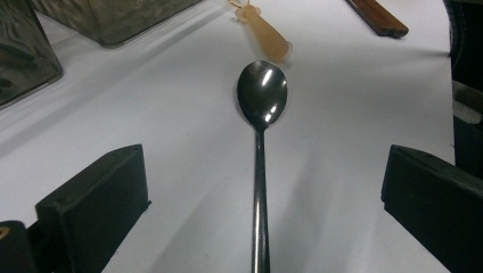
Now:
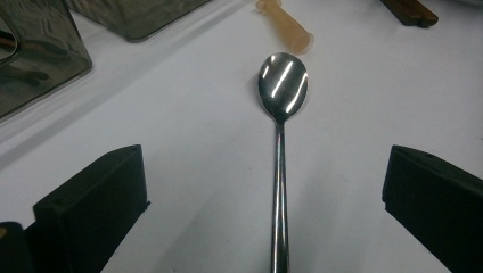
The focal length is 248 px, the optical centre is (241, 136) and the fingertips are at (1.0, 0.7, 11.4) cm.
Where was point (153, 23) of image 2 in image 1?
[129, 28]
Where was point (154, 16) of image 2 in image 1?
[130, 21]
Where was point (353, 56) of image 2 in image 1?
[331, 64]
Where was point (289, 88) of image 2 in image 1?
[268, 96]
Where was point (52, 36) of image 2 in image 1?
[17, 41]
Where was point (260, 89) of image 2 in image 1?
[239, 97]
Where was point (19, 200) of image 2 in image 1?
out of view
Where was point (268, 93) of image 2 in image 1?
[247, 102]
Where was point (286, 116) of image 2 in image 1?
[266, 125]
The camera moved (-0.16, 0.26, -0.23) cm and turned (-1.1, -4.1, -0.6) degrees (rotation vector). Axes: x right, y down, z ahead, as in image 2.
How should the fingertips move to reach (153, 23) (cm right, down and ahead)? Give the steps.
In image 1: (129, 28)
Lens distortion: small
Corrected for the turn = (129, 28) rotated by (1.1, 4.1, 0.6) degrees = (150, 24)
Shift in x = 150 - 153 = -3 px, too small to triangulate
Depth: about 20.5 cm
Right of the camera: about -7.4 cm
Down from the camera: about -9.5 cm
Offset = (right, down, depth) - fingertips = (-7.4, -9.5, 20.5) - (1.0, 0.7, 11.4) = (-8.4, -10.2, 9.1) cm
Would the fingertips close on that exact spot? no
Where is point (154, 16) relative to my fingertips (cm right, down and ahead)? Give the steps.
In image 1: (130, 21)
Lens distortion: small
Corrected for the turn = (130, 21) rotated by (1.1, 4.1, 0.6) degrees = (151, 18)
Shift in x = 151 - 154 = -3 px, too small to triangulate
Depth: about 20.2 cm
Right of the camera: about -7.2 cm
Down from the camera: about -9.9 cm
Offset = (right, down, depth) - fingertips = (-7.2, -9.9, 20.2) - (1.0, 0.7, 11.4) = (-8.2, -10.6, 8.8) cm
Would the fingertips close on that exact spot? no
